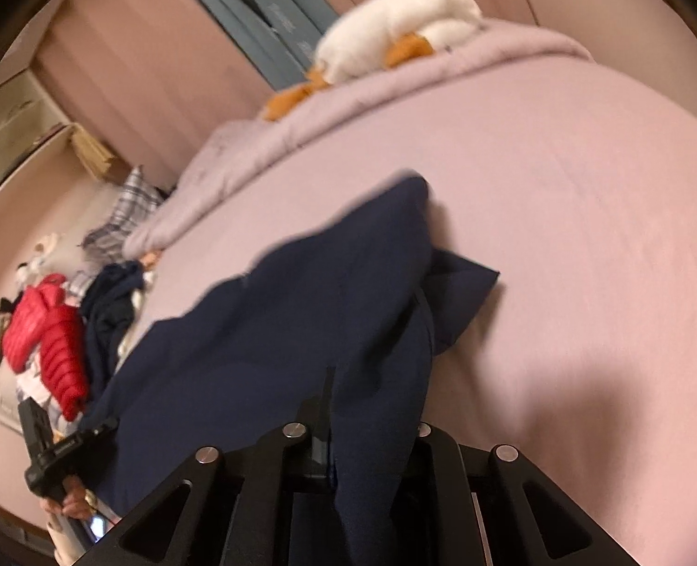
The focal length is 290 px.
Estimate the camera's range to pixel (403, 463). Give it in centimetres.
6.9 centimetres
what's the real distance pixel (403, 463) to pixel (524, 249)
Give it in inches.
6.7 inches
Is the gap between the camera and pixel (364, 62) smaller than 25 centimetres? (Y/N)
N
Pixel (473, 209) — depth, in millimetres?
224 millimetres
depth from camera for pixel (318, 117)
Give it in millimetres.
605 millimetres
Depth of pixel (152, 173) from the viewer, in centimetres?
137.3 centimetres
